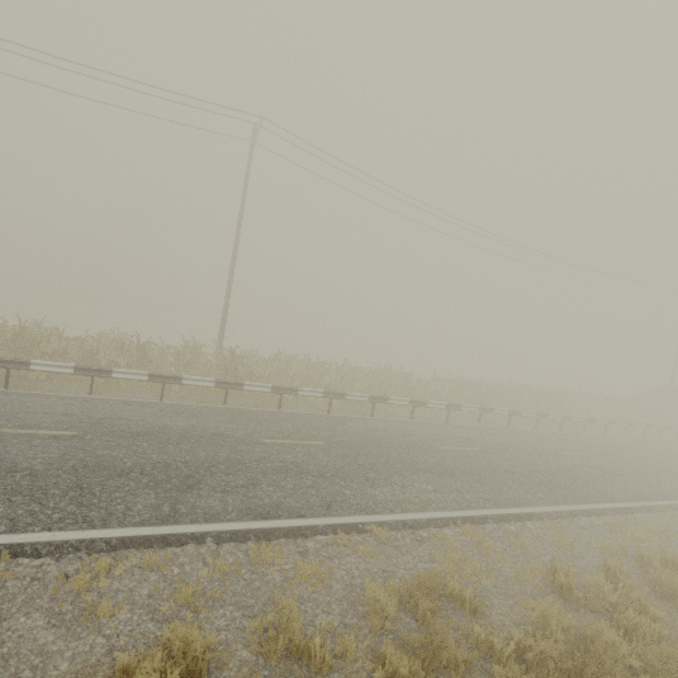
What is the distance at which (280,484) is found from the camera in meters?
7.83

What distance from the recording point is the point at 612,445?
19.7 m

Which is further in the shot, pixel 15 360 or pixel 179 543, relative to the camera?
pixel 15 360

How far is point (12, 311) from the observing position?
34.0 m

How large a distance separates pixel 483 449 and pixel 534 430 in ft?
26.4

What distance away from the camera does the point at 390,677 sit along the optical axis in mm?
4031

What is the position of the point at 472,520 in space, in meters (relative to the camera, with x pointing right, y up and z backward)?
(2.71, -3.75, -8.35)

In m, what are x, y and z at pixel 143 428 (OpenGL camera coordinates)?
(-4.58, -2.14, -9.20)

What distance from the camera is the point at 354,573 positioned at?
5850 mm

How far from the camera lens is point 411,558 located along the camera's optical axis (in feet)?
21.6

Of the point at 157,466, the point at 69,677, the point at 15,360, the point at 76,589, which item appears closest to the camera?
the point at 69,677

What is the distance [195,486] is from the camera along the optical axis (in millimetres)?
7040

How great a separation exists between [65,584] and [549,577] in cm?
718

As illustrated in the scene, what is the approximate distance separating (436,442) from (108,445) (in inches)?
381

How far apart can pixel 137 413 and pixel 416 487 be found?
7255 millimetres

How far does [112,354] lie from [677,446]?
95.7ft

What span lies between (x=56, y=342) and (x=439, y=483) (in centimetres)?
1240

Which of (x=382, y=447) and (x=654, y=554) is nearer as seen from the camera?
(x=654, y=554)

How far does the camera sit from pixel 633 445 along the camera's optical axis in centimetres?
2089

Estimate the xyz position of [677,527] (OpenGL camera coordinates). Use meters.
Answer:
(8.67, -4.90, -10.71)

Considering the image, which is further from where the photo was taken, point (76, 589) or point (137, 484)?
point (137, 484)

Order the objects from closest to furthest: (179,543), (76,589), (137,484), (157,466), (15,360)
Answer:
(76,589) → (179,543) → (137,484) → (157,466) → (15,360)

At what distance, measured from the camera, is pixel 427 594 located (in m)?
5.29
